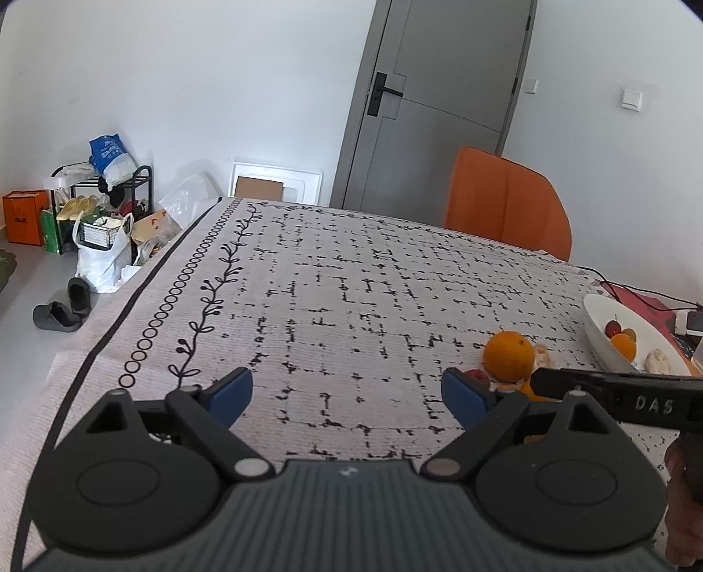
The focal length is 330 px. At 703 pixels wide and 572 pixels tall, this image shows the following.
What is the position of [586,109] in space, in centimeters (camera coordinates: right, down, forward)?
(100.5, -77.9, 93.9)

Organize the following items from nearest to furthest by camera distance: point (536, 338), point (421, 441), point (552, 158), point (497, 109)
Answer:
point (421, 441) → point (536, 338) → point (552, 158) → point (497, 109)

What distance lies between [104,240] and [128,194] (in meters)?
0.362

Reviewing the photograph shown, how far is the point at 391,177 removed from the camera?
5.343 feet

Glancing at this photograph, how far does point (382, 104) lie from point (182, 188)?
41.48 inches

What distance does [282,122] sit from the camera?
56.44 inches

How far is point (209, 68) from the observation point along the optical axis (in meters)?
1.225

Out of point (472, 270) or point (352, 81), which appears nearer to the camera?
point (472, 270)

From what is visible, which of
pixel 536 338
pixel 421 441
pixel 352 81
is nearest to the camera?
pixel 421 441

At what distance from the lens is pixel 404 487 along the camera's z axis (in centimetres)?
5.3

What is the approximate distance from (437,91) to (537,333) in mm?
1556

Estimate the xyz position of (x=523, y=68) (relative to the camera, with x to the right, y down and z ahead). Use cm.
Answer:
(97.5, -125.8, 130.2)

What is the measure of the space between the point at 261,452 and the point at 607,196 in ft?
4.368

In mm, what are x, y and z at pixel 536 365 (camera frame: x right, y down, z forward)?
(151, 58, 228)

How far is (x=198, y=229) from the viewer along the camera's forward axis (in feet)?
1.099

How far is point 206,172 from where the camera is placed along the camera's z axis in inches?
59.55

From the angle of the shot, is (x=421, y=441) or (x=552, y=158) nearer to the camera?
(x=421, y=441)

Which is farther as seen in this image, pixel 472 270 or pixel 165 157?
pixel 165 157

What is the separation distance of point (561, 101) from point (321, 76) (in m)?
1.158

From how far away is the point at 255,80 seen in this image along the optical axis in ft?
4.261

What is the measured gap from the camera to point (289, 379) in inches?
7.47

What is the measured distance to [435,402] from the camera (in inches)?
7.89

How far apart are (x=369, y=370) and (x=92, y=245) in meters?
1.557
